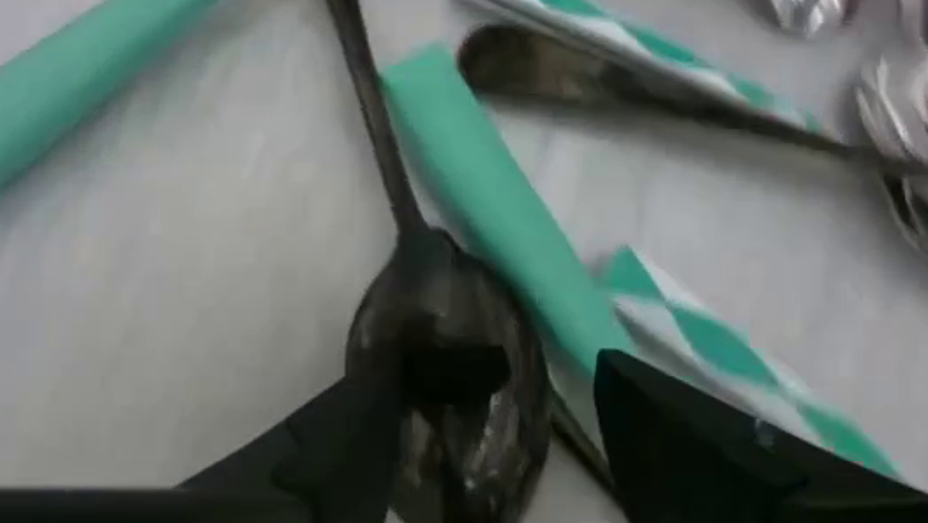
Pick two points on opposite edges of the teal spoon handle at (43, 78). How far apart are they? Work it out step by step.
Physical size ≈ 1.8 cm
Edge pixels: (27, 52), (72, 125)
Apparent size = √((72 - 27)² + (125 - 52)²) = 86 px
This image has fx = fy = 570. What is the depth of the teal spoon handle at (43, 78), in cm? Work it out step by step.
Distance = focal length × physical size / apparent size = 570 × 1.8 / 86 = 11.9 cm
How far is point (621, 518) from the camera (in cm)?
13.2
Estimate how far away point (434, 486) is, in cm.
10.9
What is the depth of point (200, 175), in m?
0.137
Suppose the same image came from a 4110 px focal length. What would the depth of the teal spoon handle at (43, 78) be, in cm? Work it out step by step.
Distance = focal length × physical size / apparent size = 4110 × 1.8 / 86 = 86.0 cm
